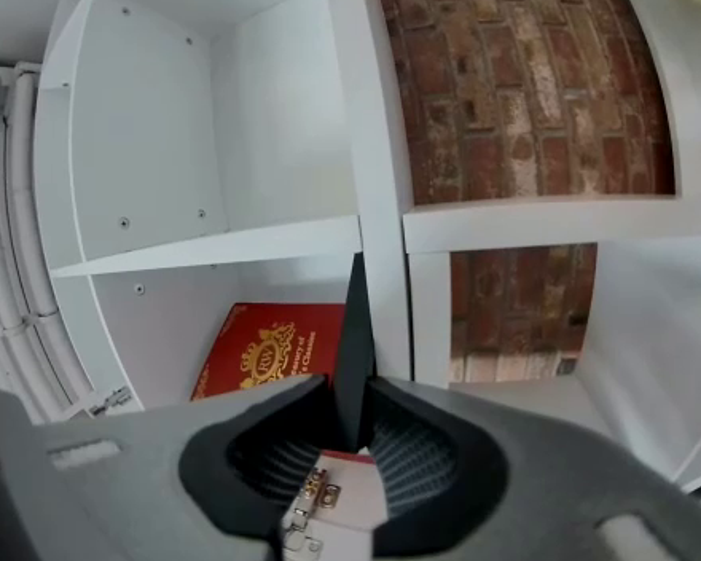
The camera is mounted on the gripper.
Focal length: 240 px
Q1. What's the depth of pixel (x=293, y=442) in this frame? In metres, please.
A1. It's 0.084 metres away.

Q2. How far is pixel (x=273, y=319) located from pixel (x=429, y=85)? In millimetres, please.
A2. That's roughly 440 millimetres.

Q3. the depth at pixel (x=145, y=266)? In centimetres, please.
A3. Depth: 14.2 centimetres.

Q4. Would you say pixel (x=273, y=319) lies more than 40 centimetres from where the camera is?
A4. No.

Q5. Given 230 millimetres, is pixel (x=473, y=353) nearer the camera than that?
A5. No.

